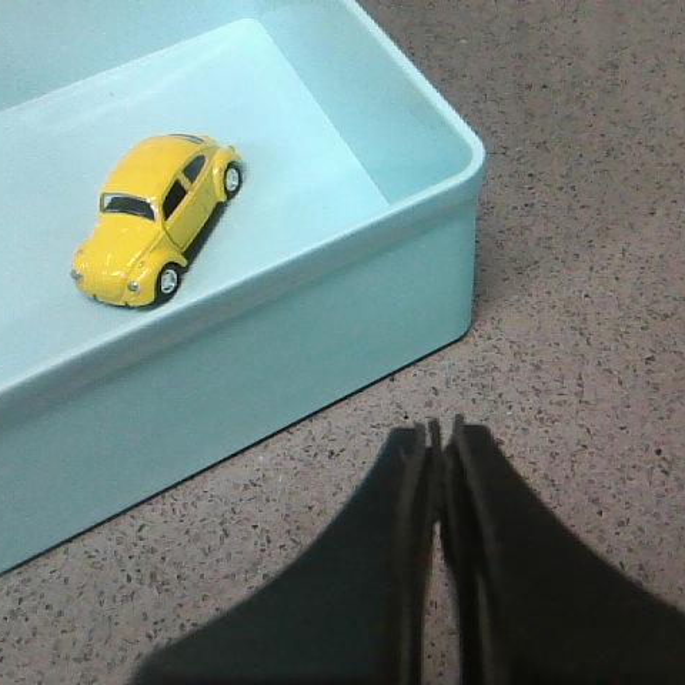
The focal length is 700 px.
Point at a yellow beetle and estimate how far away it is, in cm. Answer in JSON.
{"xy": [169, 184], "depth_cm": 32.9}
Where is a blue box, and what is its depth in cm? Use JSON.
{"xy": [330, 277], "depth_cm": 22.8}
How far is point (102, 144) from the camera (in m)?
0.41
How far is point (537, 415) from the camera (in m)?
0.28
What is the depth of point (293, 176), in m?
0.38
